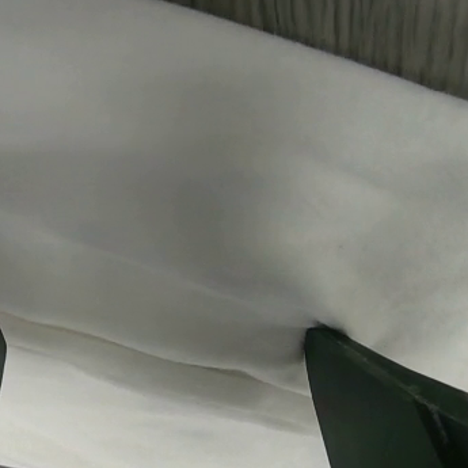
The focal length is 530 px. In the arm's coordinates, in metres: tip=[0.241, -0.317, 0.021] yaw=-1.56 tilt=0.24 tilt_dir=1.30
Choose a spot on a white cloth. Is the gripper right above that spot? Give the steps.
White cloth: pixel (140, 182)
Going straight down, the gripper lands at: (157, 324)
Offset right in the image ~ -0.004 m
Offset up in the image ~ 0.047 m
Image right, in the arm's axes = (cos(yaw), sin(yaw)) = (cos(-1.56), sin(-1.56)) = (0.011, -1.000)
Image up, in the arm's axes = (-sin(yaw), cos(yaw)) = (1.000, 0.011)
Move = offset right * image right + offset up * image up = -0.004 * (0.011, -1.000) + 0.047 * (1.000, 0.011) = (0.047, 0.005) m
Goal = tip + move = (0.241, -0.317) + (0.047, 0.005) = (0.288, -0.312) m
Length of the move = sqrt(0.047**2 + 0.005**2) = 0.047 m
Lined up (within 0.02 m)? 0.047 >= 0.02, so no
